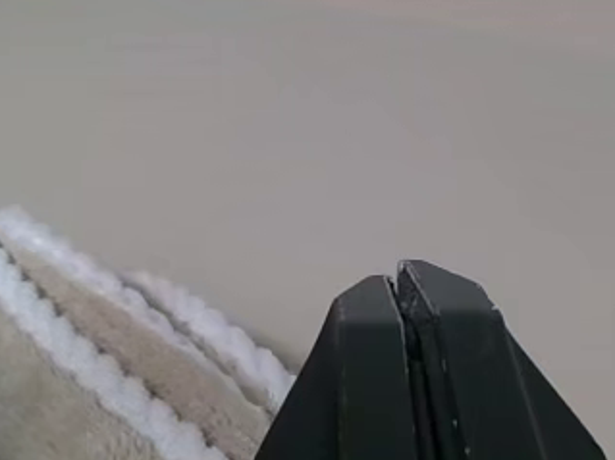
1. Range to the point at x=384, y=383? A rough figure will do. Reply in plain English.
69 mm from the camera.
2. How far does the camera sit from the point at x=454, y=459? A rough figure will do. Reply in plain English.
I'd say 62 mm.
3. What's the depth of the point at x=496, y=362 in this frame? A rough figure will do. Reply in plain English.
About 70 mm from the camera.
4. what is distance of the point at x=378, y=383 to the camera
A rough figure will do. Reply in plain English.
About 69 mm from the camera.
